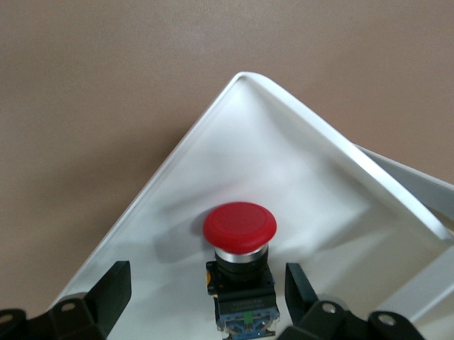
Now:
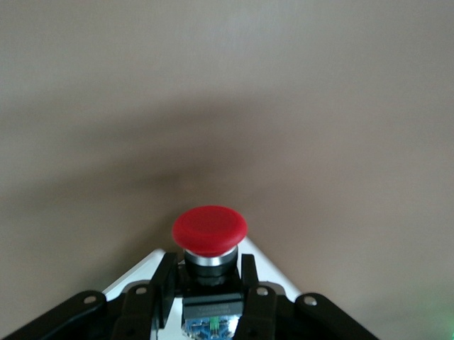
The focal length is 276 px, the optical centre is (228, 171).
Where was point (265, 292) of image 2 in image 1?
on the gripper
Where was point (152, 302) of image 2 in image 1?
on the gripper
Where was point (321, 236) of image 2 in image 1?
[404, 117]
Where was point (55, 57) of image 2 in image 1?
out of view
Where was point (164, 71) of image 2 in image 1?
out of view
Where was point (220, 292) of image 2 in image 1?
moved
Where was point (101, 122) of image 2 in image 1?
out of view
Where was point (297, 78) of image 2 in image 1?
out of view
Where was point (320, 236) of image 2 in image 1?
[403, 118]
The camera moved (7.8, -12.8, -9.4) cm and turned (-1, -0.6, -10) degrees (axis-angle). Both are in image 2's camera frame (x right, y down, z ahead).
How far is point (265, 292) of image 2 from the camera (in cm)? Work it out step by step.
Same point in image 1: it moves with the camera, so can't triangulate
Estimated depth: about 11.5 cm
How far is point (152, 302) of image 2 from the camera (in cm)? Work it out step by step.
Same point in image 1: it moves with the camera, so can't triangulate
Estimated depth: about 11.0 cm
